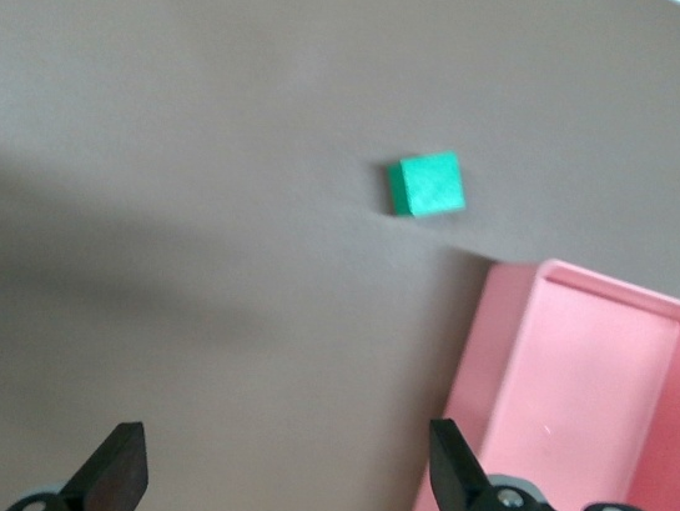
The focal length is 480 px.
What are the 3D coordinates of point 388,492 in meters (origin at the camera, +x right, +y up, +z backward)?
(0.048, -0.236, -0.482)

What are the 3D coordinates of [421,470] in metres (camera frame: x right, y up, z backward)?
(0.081, -0.214, -0.485)

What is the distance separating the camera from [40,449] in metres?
0.43

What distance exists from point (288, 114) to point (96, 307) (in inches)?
9.70

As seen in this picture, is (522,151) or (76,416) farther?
(522,151)

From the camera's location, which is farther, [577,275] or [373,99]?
[373,99]

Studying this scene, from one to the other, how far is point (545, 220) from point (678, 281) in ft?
0.54

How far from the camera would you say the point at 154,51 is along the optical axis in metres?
0.41

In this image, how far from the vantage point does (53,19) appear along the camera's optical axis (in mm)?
398

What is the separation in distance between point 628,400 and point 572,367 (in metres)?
0.07

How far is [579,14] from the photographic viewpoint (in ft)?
1.55

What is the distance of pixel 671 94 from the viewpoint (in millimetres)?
495

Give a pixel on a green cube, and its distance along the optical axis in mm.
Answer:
(427, 185), 416 mm

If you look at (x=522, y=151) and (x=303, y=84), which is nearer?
(x=303, y=84)

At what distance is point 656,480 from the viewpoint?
498 millimetres

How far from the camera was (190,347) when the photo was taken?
1.447 ft

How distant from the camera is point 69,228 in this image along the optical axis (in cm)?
41.5

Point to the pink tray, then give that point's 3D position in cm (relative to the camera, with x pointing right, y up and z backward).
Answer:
[567,325], at (23.0, -7.1, -49.7)

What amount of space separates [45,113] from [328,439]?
39.3 cm
